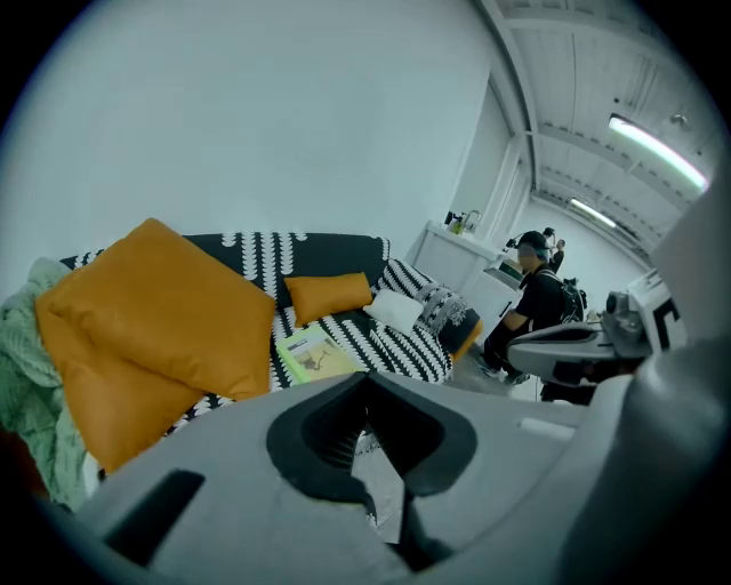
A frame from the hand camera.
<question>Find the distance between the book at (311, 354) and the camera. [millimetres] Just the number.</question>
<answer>480</answer>
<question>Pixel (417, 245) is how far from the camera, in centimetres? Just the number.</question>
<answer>123.1</answer>
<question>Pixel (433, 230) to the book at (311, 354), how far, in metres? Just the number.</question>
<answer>1.119</answer>
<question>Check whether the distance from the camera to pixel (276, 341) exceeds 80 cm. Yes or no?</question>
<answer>No</answer>
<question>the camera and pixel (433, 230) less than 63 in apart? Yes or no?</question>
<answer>Yes</answer>
